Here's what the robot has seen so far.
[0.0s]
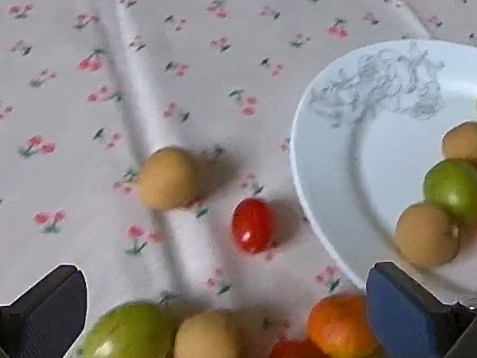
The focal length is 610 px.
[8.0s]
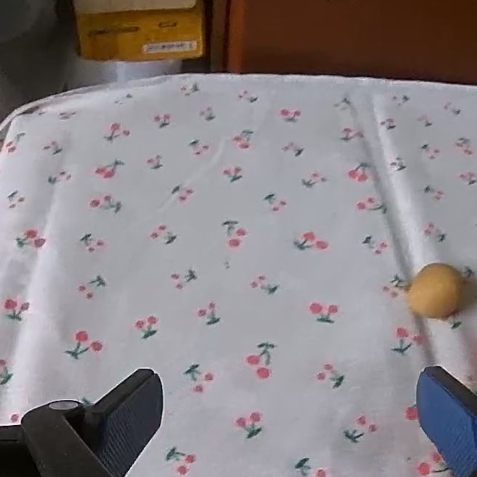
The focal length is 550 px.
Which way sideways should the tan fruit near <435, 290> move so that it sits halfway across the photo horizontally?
left
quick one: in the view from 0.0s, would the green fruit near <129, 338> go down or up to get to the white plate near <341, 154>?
up
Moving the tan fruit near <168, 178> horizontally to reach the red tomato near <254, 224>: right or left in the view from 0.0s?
right
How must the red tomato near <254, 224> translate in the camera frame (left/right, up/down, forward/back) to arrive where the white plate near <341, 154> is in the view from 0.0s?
right: 4.4 centimetres / up: 2.8 centimetres / forward: 3.7 centimetres
